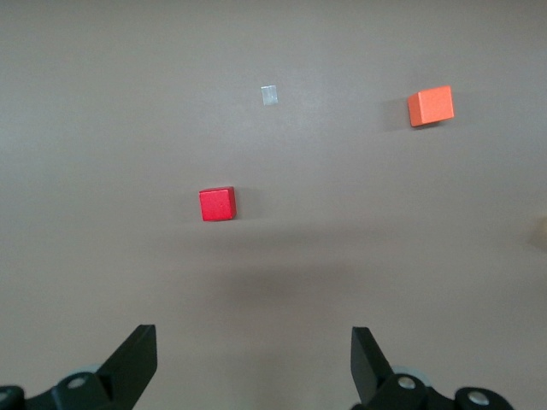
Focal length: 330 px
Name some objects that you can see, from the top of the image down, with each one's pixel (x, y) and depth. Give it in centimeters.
small clear plastic square: [269, 93], 55.3 cm
orange cube: [428, 106], 50.6 cm
red cube: [216, 203], 53.5 cm

